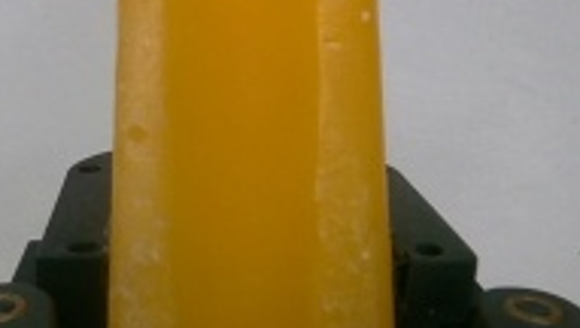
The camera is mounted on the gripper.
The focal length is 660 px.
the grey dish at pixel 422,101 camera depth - No grey dish visible
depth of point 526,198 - 22.2 centimeters
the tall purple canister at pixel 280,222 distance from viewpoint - No tall purple canister in this image
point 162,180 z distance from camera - 7.4 centimeters
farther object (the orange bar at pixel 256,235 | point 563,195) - Point 563,195
